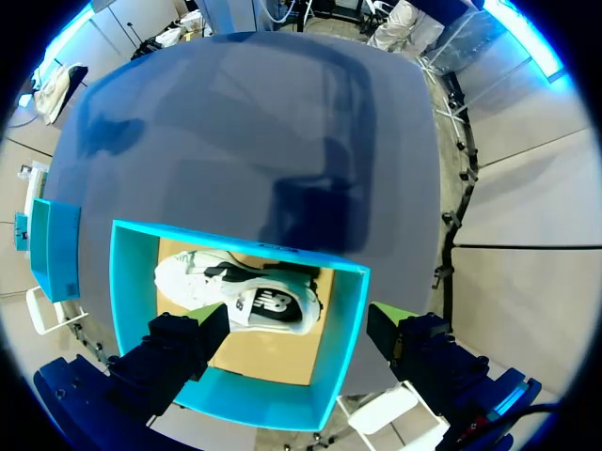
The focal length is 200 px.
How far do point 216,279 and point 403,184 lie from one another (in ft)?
1.282

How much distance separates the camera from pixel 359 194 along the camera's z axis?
365 millimetres

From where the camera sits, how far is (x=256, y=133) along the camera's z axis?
0.361 meters

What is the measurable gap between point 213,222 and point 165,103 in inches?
14.70

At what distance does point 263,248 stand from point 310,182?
18.5 cm

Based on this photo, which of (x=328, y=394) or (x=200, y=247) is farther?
(x=200, y=247)

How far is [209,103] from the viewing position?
0.360 metres

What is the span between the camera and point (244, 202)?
354 millimetres

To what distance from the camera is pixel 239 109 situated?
36.2cm

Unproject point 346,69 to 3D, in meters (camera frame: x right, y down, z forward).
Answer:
(0.123, -0.419, 0.380)

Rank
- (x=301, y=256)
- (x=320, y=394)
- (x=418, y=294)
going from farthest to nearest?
(x=418, y=294) > (x=320, y=394) > (x=301, y=256)

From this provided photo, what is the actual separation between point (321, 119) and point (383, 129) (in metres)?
0.142

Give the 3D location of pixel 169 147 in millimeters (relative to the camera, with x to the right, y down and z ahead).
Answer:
(-293, -188, 351)

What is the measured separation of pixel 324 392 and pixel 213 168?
44.9cm

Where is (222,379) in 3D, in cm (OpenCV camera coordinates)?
(-15.6, 30.3, 29.8)

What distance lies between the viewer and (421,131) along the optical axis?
1.253 feet

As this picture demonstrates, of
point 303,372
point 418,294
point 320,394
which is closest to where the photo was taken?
point 320,394

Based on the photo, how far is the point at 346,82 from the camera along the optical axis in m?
0.378

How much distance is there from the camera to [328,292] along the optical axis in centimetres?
34.9

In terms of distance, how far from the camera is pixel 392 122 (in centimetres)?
37.8

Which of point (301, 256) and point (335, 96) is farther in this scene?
point (335, 96)

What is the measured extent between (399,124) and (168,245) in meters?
0.573
